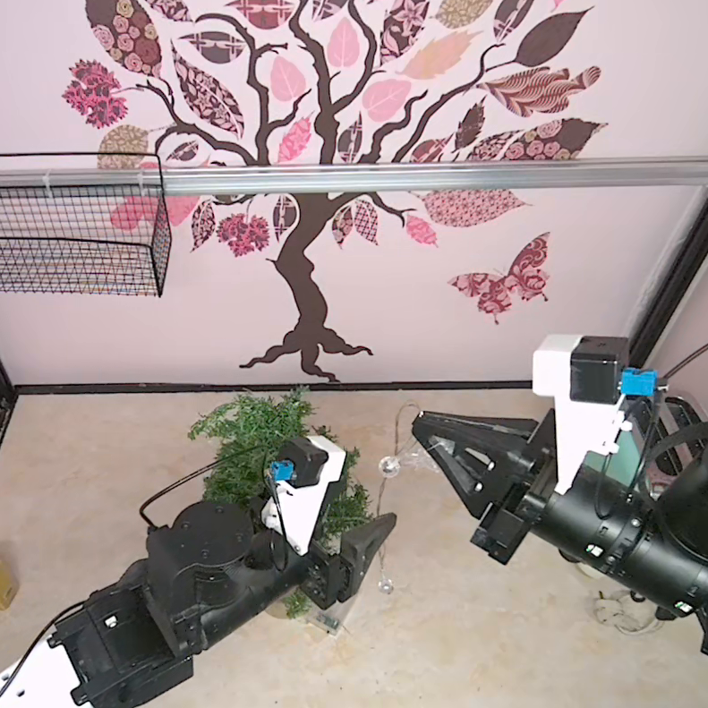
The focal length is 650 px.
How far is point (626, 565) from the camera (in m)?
0.40
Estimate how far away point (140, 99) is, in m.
0.88
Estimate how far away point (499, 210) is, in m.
1.03
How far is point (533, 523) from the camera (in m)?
0.39
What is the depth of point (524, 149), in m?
0.95
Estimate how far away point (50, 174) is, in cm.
93.2
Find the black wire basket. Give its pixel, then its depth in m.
(23, 226), 0.971 m
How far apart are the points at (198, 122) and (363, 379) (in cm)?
54.7
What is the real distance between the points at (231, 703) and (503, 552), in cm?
56.6
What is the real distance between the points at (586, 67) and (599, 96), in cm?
4.9
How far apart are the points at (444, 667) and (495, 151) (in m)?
0.74
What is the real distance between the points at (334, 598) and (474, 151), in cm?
73.3
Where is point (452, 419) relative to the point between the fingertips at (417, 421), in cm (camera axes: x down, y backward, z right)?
-0.1, 1.6, 2.1
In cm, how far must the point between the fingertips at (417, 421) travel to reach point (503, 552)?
10.9
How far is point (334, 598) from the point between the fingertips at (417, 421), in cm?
17.6
